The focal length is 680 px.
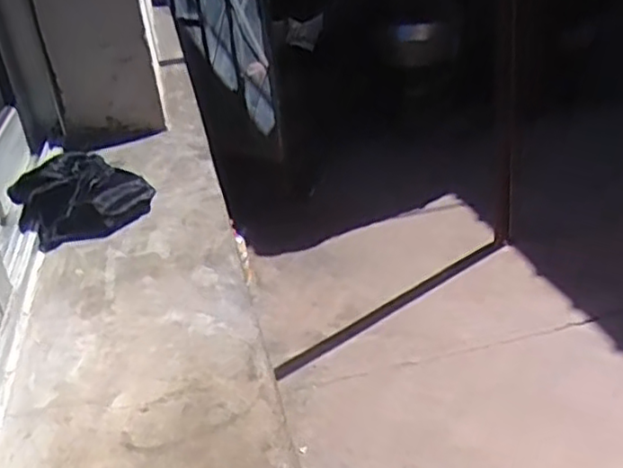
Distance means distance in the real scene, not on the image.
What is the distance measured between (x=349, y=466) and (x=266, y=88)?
5.603 ft

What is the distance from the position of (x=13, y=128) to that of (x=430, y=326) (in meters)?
1.51

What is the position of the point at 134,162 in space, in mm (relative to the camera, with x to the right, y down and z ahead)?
(-254, -102, 979)

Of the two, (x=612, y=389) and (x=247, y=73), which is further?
(x=247, y=73)

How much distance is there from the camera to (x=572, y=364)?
1911 millimetres

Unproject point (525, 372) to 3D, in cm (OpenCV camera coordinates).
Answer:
(59.5, 38.4, 190.0)

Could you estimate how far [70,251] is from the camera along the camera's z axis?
0.71 m

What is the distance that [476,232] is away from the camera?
2625 mm

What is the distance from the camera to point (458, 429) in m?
1.74

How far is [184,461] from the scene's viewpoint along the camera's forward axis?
1.464 ft

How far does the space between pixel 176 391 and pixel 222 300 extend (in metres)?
0.13

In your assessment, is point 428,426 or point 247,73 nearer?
point 428,426

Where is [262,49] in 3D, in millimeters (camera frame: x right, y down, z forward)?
(-204, -759, 2822)

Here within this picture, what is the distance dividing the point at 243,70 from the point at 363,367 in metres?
1.47

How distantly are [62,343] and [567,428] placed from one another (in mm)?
1492

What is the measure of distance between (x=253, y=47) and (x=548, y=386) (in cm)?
177.2

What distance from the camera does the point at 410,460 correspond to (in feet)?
5.39

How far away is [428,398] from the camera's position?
186.7cm

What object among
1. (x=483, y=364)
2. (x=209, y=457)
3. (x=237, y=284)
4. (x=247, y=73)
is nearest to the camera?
(x=209, y=457)

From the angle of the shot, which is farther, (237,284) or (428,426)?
(428,426)

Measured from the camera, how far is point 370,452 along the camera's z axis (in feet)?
5.52

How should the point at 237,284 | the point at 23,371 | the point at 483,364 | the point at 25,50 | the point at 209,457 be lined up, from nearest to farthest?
the point at 209,457 < the point at 23,371 < the point at 237,284 < the point at 25,50 < the point at 483,364

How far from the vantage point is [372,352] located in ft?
6.80
